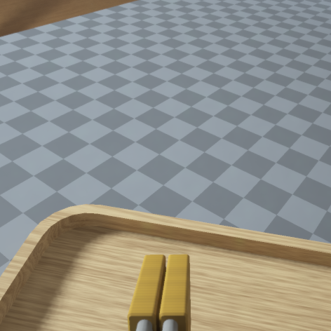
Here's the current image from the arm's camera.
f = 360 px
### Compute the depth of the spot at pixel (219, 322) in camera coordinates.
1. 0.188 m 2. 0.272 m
1

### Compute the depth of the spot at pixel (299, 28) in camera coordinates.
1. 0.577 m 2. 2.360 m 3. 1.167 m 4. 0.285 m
1

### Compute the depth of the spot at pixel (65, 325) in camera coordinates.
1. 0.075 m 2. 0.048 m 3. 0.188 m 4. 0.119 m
3

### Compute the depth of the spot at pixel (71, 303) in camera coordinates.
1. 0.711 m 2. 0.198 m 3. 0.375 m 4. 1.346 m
2

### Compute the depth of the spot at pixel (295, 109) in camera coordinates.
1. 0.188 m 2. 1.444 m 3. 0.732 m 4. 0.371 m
4

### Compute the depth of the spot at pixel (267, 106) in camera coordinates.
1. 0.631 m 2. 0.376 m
2

